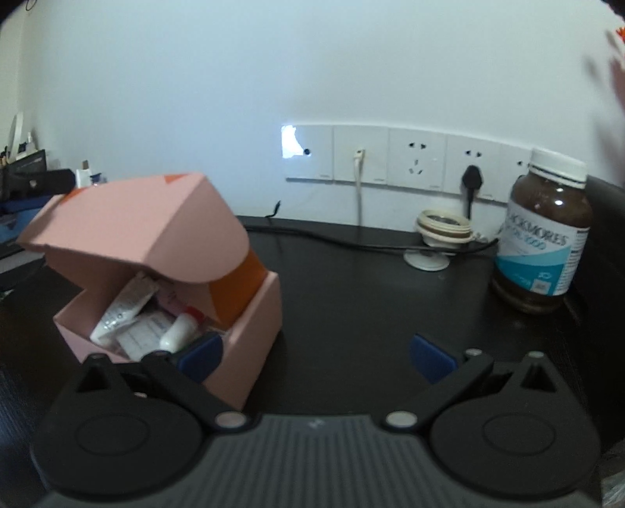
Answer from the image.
1. I'd like the distance from the camera to pixel [194, 408]. In centimetres, please. Answer in JSON.
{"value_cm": 6.0}
2. I'd like the distance from the camera to pixel [475, 412]. In centimetres, please. Answer in JSON.
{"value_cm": 5.3}
3. I'd like the distance from the camera to pixel [490, 187]. In centimetres, please. Answer in JSON.
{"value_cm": 36.1}
4. I'd like the distance from the camera to pixel [378, 135]. In centimetres, please. Answer in JSON.
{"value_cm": 38.9}
5. I'd like the distance from the camera to pixel [545, 131]. In centimetres, please. Answer in JSON.
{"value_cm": 29.1}
6. I'd like the distance from the camera to pixel [286, 257]. In centimetres, please. Answer in JSON.
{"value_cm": 37.2}
7. How far is pixel [184, 365] from me, looking through this camera, in centimetres? Answer in JSON.
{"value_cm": 9.2}
